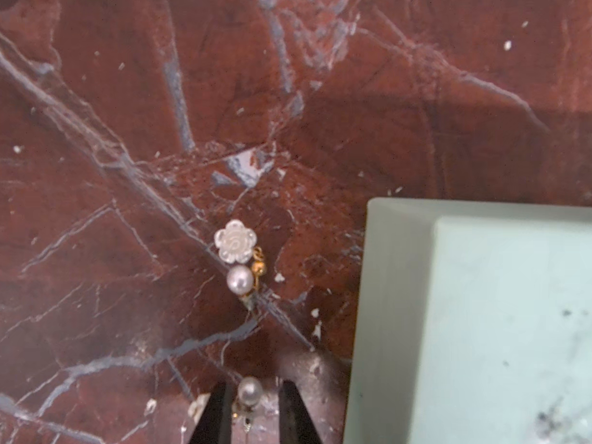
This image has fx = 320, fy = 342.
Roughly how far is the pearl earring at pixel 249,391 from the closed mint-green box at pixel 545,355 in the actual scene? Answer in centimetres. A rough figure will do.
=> 8
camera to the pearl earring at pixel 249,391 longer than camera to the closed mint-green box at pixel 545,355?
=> Yep
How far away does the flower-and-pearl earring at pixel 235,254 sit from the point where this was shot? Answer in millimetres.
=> 93
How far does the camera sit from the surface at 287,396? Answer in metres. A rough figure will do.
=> 0.09
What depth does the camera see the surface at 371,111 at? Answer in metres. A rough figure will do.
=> 0.09
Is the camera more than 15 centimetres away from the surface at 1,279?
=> Nope
